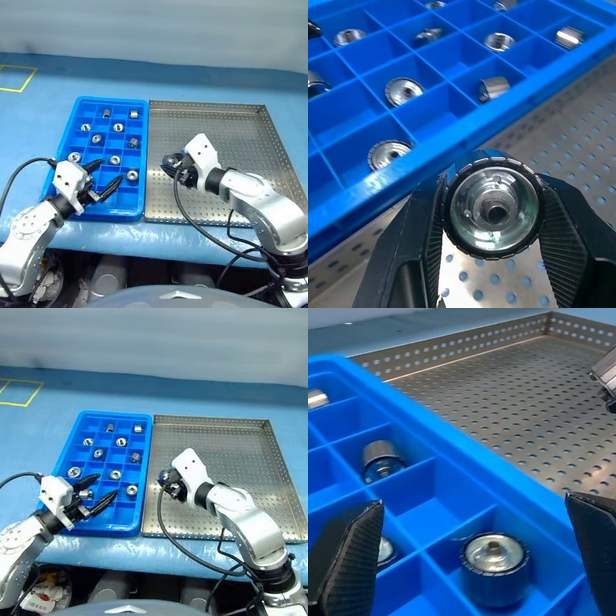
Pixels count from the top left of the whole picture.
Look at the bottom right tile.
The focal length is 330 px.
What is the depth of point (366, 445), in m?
0.23
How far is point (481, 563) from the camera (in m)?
0.16
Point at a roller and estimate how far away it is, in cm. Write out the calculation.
Pixel: (493, 556)
Opposite edges: (494, 532), (494, 607)
Size in the image = 607 − 532 = 75 px
Physical size ≈ 3.7 cm
Distance = focal length × physical size / size in the image = 330 × 3.7 / 75 = 16.3 cm
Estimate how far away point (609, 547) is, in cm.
7.8
